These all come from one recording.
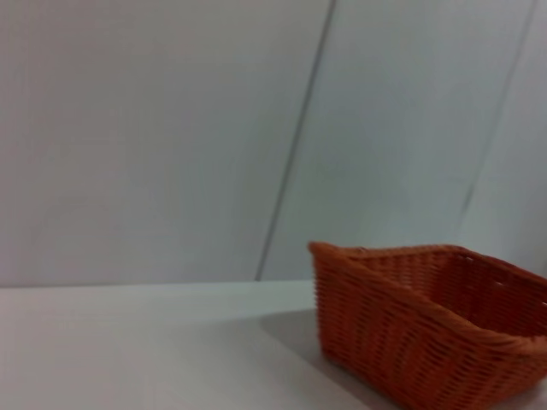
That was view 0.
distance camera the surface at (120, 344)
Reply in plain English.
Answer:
45.3 cm.
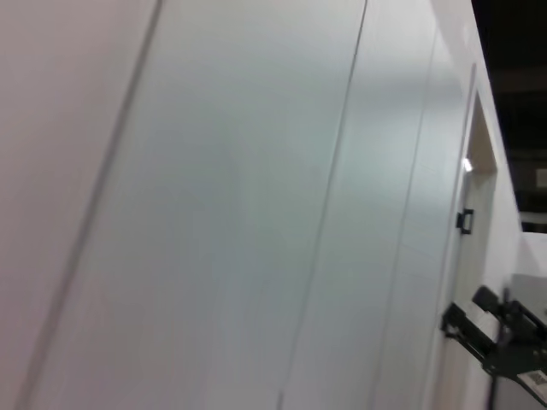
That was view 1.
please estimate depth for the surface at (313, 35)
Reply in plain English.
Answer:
44.8 cm or so.
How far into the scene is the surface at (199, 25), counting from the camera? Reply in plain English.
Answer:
Close to 33.0 cm.
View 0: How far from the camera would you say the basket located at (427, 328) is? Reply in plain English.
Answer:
Maybe 41.5 cm.
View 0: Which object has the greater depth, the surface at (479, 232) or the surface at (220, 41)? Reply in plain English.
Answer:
The surface at (479, 232) lies farther out.
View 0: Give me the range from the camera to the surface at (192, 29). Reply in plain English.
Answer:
Looks like 47.4 cm.
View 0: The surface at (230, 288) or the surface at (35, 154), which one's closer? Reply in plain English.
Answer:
Closer: the surface at (35, 154)
